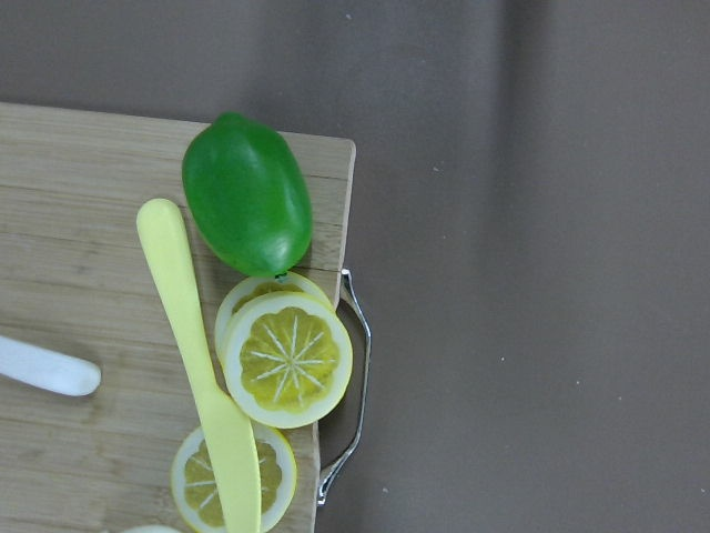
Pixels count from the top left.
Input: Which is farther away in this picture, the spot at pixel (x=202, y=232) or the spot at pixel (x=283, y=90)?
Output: spot at pixel (x=283, y=90)
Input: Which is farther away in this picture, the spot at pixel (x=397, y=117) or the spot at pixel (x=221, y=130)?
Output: spot at pixel (x=397, y=117)
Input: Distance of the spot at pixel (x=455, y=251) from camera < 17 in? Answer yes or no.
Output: Yes.
